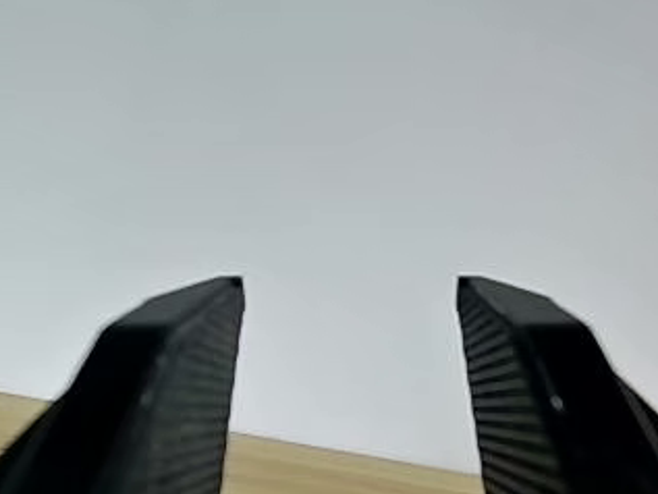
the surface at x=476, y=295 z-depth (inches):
3.6
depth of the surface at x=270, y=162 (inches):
24.4
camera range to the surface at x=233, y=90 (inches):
24.1
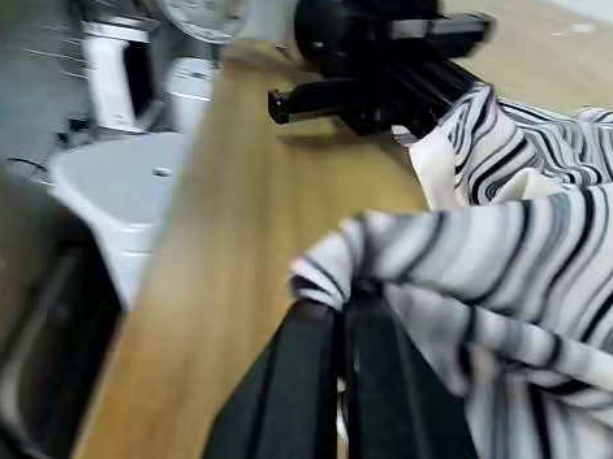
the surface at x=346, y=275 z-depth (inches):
3.5
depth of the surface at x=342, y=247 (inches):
3.6
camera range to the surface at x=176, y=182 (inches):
8.8
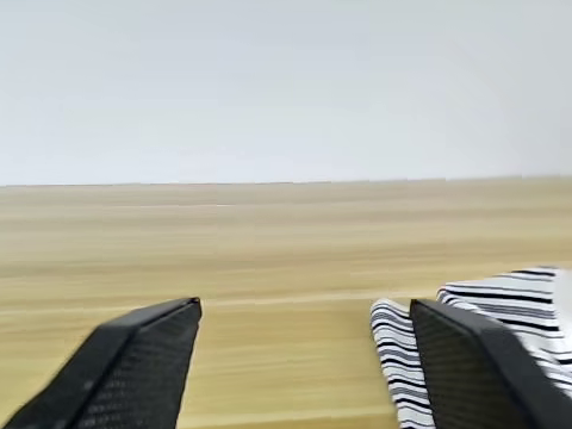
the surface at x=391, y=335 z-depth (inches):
8.8
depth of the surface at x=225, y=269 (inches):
13.0
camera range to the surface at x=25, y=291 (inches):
11.5
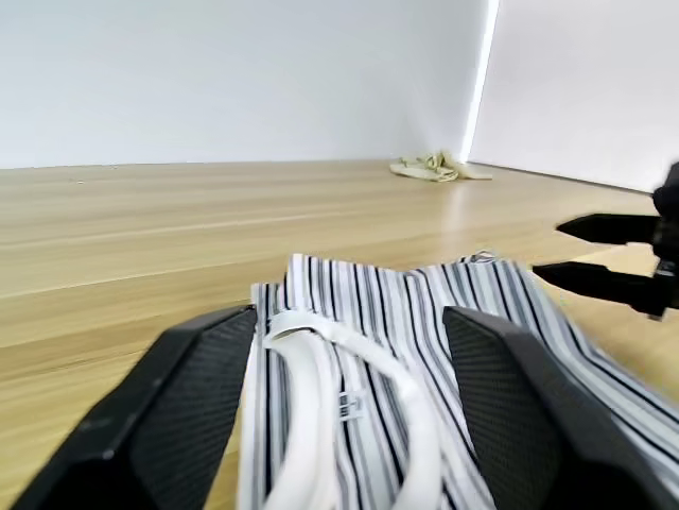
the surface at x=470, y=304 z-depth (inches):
10.2
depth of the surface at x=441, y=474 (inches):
5.8
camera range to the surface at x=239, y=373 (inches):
3.5
